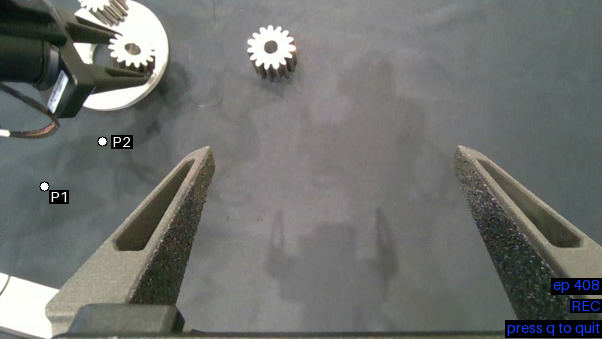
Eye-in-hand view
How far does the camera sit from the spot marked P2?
356 mm from the camera.
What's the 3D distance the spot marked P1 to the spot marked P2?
That's roughly 83 mm.
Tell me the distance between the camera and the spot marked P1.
It's about 353 mm away.
